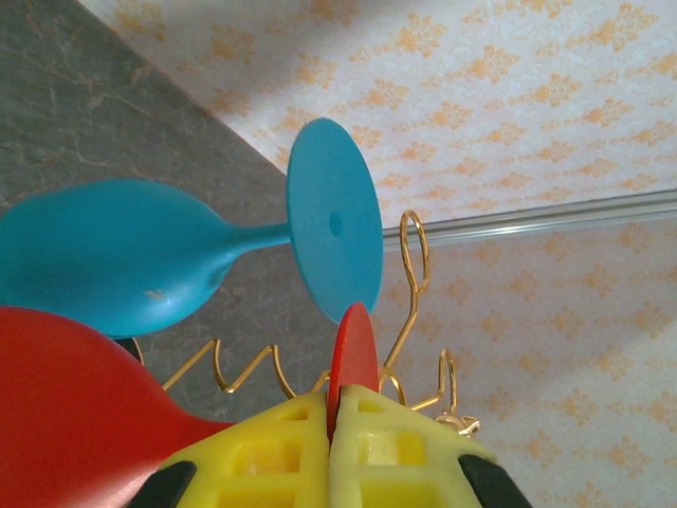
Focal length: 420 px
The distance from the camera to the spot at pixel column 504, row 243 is 82.6 centimeters.
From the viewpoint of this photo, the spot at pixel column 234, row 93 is 52.0 centimeters away.
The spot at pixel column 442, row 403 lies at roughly 79.5 centimeters from the camera.
